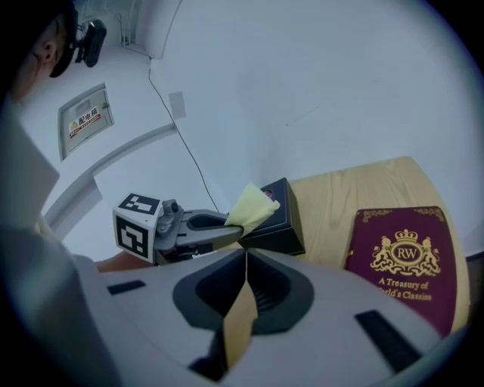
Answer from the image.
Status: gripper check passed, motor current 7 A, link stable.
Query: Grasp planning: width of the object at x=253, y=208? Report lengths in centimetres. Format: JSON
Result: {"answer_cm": 5.5}
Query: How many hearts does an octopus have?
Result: An octopus has three hearts.
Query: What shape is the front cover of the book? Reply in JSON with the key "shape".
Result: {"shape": "rectangular"}
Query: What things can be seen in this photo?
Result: There is a dark red book, a black box, a wooden table, a gripper holding something pale yellow, a cube with black and white markers, a wall panel and part of a person.
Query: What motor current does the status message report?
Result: The status message reports a motor current of 7 A.
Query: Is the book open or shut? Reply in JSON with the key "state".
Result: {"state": "shut"}
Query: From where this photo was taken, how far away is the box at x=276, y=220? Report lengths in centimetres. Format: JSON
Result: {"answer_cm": 20.7}
